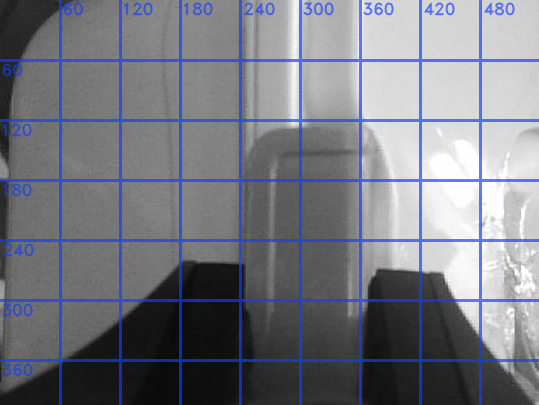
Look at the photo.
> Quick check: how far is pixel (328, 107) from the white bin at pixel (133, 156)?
~7.2 cm.
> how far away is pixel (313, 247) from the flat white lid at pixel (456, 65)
~7.3 cm.
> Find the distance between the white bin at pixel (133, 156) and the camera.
~16.1 cm.
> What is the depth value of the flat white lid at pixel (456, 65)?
~15.0 cm.
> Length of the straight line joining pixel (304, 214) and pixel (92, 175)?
~9.0 cm.
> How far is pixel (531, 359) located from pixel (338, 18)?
~15.7 cm.
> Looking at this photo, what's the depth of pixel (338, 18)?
~10.4 cm.
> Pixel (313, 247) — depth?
~10.3 cm.
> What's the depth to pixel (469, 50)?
~15.4 cm.
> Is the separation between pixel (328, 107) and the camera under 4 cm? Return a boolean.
False
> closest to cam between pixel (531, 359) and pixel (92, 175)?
Pixel (92, 175).
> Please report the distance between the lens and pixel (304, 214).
~10.5 cm.
